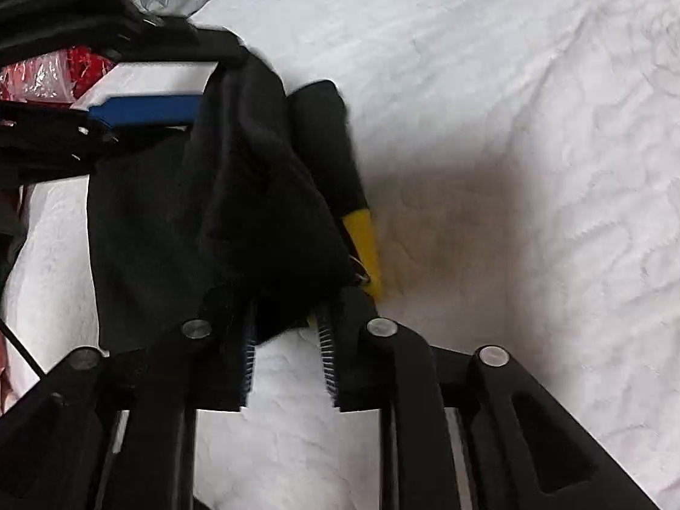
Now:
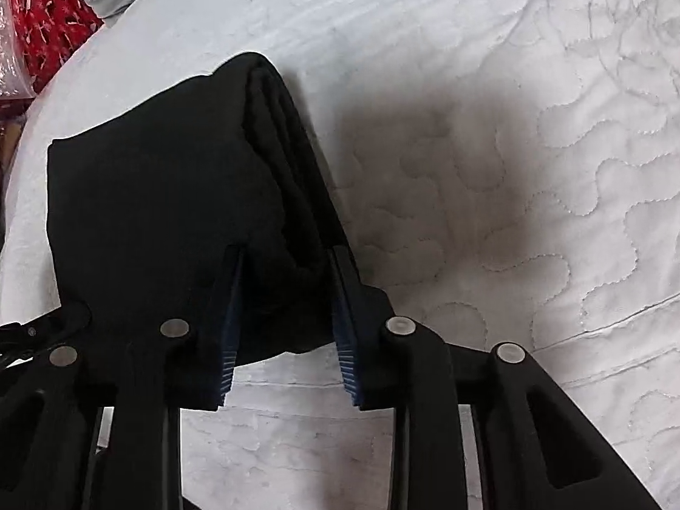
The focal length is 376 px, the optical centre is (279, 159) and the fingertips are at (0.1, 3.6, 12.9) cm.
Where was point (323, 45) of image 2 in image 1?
[403, 54]
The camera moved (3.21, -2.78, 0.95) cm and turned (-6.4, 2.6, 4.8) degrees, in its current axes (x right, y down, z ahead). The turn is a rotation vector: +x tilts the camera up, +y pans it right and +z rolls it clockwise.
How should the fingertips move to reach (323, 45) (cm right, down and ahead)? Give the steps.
In image 1: (403, 54)
Lens distortion: too large to triangulate
Depth ≈ 17.6 cm
Right of the camera ≈ 2.1 cm
Down from the camera ≈ -5.5 cm
Offset = (right, down, depth) - fingertips = (2.1, -5.5, 17.6) - (0.1, 3.6, 12.9) = (2.0, -9.1, 4.7) cm
Is that point where the fingertips would close? no
